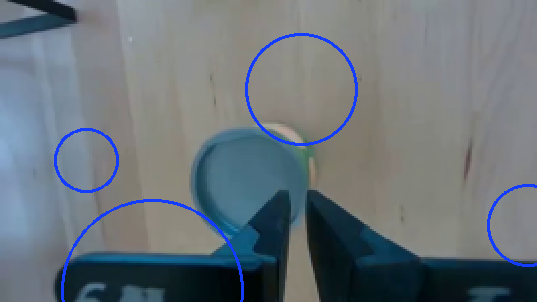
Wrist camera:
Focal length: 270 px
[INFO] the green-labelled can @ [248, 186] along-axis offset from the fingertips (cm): 3.2
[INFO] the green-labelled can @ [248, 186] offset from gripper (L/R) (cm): left 2.2
